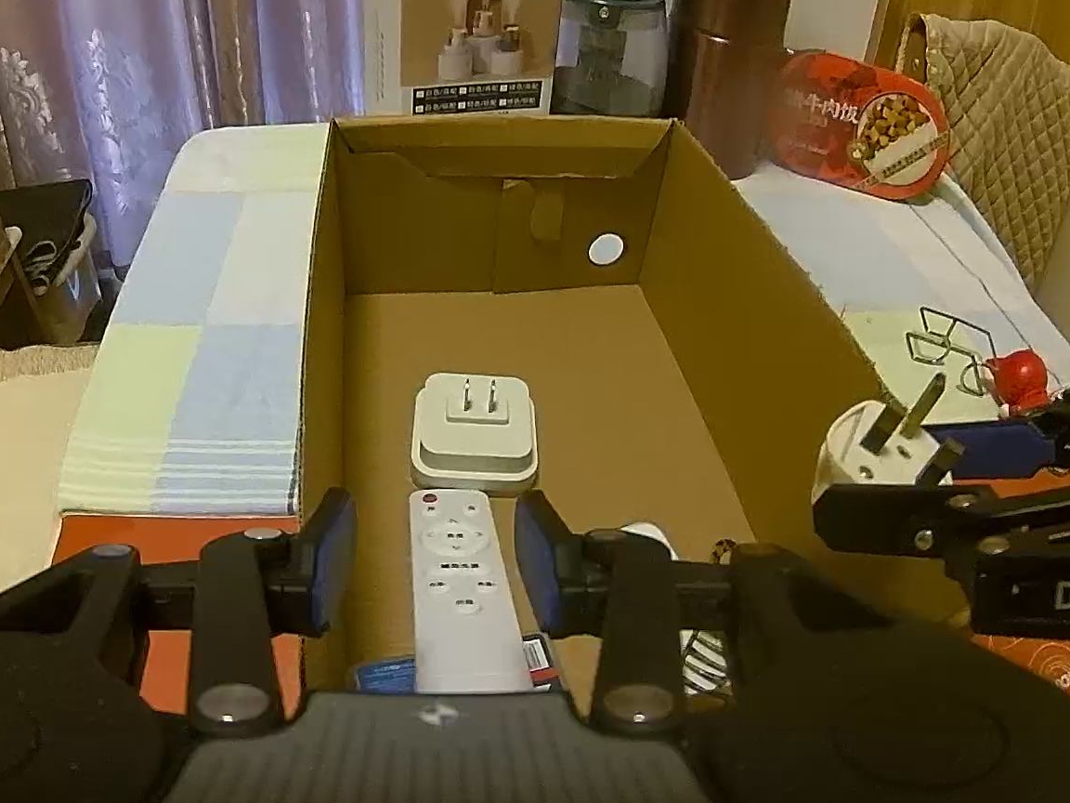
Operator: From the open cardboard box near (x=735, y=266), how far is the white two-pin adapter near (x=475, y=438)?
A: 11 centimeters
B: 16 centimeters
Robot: B
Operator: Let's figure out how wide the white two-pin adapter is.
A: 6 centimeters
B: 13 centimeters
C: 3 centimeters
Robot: A
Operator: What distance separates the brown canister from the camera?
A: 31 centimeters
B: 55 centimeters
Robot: B
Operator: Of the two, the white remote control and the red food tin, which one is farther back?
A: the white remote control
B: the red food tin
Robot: B
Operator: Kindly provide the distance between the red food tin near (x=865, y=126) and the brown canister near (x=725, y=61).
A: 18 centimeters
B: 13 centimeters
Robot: A
